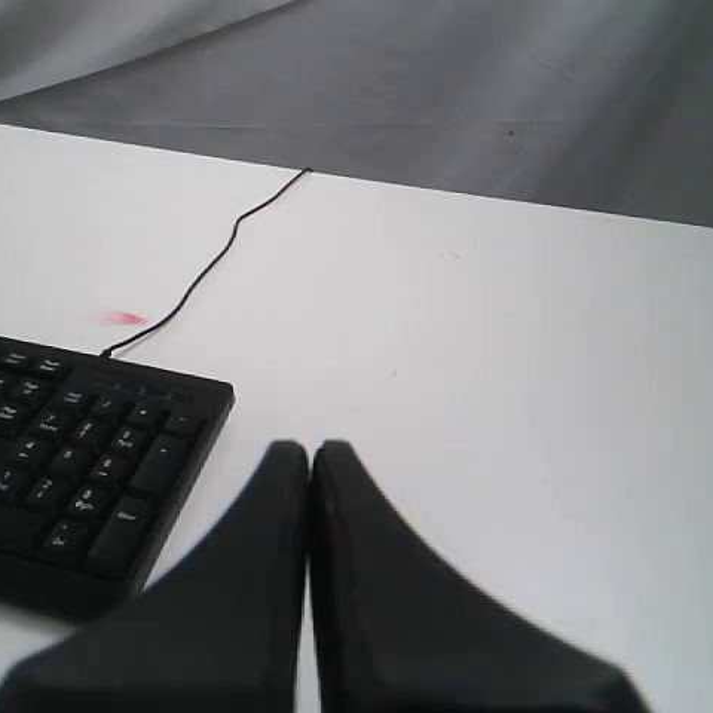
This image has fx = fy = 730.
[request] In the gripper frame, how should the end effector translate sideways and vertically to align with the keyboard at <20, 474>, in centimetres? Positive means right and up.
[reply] -11.8, -9.3
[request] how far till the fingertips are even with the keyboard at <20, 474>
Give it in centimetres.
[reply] 16.9
